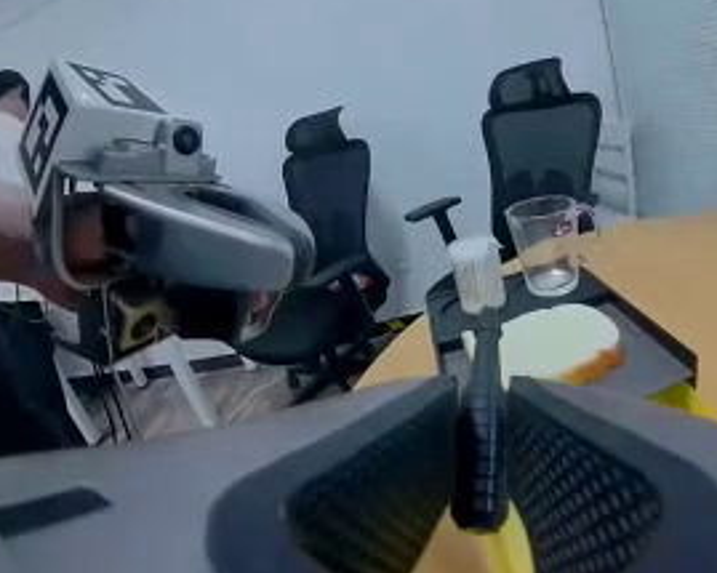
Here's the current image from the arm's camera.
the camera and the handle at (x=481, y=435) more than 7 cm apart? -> yes
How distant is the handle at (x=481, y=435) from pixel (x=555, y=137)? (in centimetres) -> ~137.5 cm
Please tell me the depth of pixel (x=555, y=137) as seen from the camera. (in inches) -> ~47.2 in
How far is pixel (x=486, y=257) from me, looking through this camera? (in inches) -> ~16.4 in
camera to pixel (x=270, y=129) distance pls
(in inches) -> ~70.8 in
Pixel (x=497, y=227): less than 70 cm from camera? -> no
